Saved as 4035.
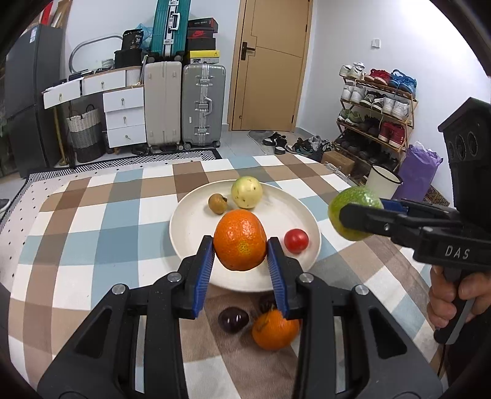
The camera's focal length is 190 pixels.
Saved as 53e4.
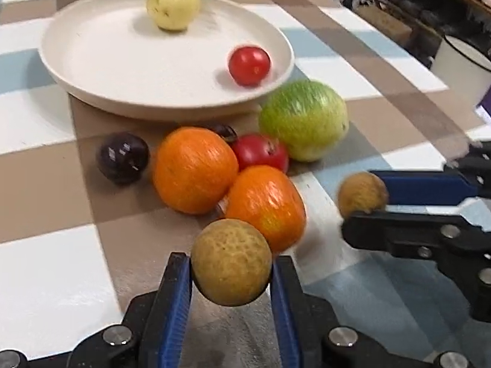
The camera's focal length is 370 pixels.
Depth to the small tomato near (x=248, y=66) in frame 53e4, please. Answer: 33.6 centimeters
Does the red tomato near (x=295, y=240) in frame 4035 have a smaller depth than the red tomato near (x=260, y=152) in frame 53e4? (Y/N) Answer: N
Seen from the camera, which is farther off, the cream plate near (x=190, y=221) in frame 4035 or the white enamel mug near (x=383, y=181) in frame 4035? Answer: the white enamel mug
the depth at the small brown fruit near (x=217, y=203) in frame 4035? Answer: 34.7 centimeters
